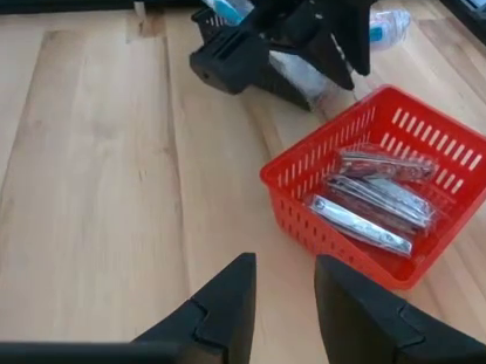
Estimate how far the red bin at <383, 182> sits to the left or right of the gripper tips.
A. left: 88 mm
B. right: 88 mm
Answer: B.
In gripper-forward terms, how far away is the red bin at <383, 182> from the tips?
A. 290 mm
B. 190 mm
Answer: B.
